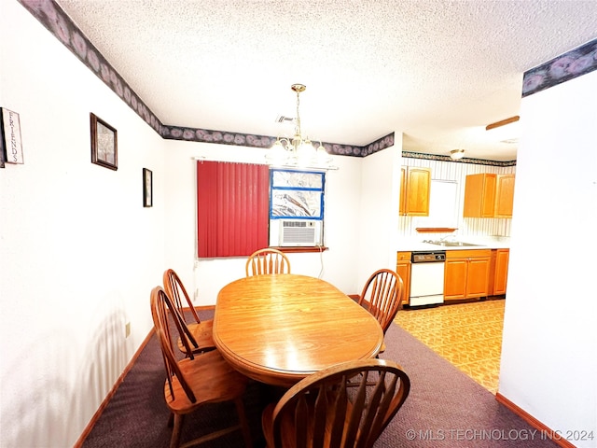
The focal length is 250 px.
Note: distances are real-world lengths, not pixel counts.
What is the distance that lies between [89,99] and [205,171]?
64.5 inches

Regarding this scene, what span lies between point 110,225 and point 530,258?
287 centimetres

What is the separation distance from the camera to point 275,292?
1880 mm

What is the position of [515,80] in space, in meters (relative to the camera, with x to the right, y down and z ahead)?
(1.56, -1.03, 1.76)

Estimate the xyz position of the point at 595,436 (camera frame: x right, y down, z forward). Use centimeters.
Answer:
(159, 114, 132)

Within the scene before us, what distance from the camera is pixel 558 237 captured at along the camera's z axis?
1478 mm

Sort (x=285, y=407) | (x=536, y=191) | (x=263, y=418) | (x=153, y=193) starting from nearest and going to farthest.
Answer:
(x=285, y=407) → (x=263, y=418) → (x=536, y=191) → (x=153, y=193)

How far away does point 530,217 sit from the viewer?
5.34ft

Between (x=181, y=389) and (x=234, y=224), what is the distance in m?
2.15

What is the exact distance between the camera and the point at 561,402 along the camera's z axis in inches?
56.9

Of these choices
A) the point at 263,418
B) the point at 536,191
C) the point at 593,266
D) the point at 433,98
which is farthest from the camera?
the point at 433,98

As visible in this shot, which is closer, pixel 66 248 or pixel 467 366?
pixel 66 248

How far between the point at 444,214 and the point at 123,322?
462cm

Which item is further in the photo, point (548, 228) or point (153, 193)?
point (153, 193)

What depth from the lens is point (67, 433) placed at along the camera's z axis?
1271mm

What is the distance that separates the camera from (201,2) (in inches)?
45.6

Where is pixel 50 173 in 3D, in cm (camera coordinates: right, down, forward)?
(-116, -24, 115)

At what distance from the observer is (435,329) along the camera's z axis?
2.83 m

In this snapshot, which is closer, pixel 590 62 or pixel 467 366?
pixel 590 62

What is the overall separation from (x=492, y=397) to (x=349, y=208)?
252cm

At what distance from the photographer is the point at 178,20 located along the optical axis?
4.16 feet

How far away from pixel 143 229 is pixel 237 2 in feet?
6.64

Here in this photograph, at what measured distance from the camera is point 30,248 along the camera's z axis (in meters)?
1.04
